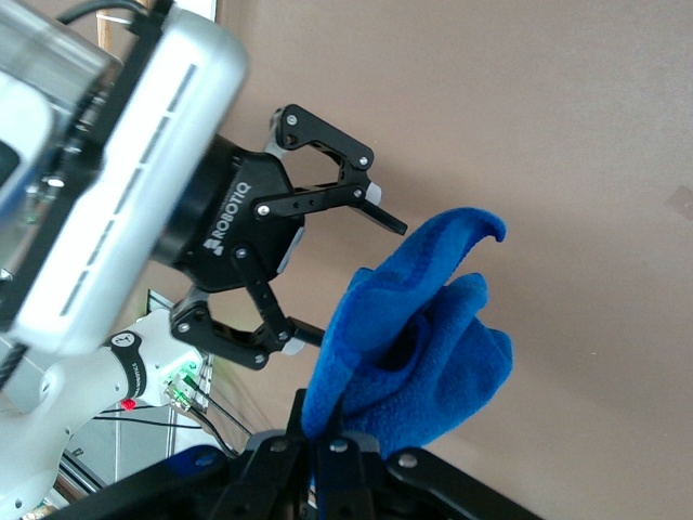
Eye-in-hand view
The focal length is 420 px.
[request] In terms of distance from the camera, does the towel at (422, 337) exceed point (654, 413)?
[reply] No
[request] Assess if point (458, 215) is at a larger distance from the camera than point (355, 251).
[reply] No
[request] Identify the one closer to the camera: point (531, 335) or point (291, 446).
[reply] That's point (291, 446).
[request] What's the z-distance of point (425, 55) from the camera?
[reply] 50.1 centimetres from the camera.
[request] Tell me the distance from the viewpoint to point (245, 107).
[reply] 64.5 centimetres or so.
[request] how far is the towel at (422, 337) from point (291, 446) in real life
[reply] Estimated: 6.2 centimetres.
